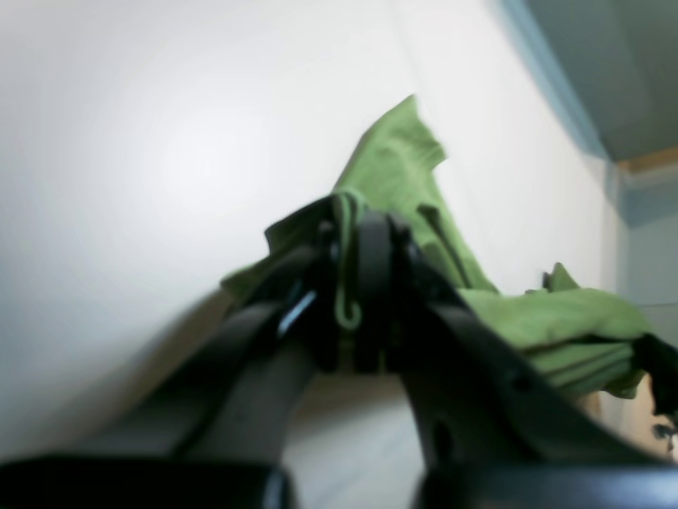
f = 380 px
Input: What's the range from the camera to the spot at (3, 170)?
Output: around 0.199 m
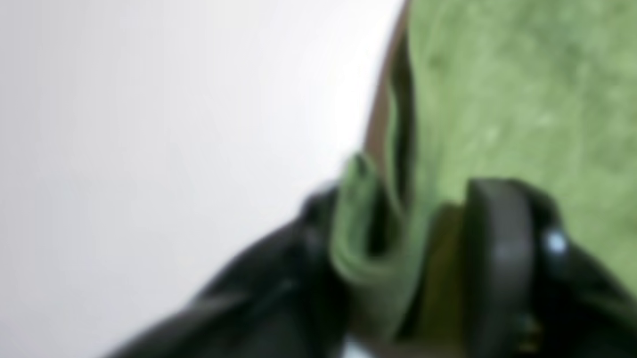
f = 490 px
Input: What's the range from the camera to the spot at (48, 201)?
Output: around 0.125 m
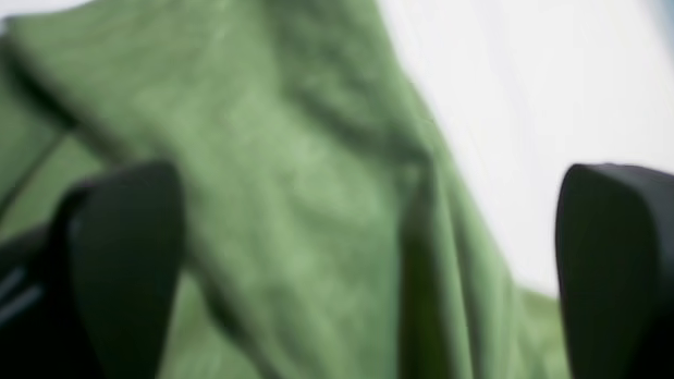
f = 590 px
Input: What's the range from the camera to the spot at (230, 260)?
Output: around 0.204 m
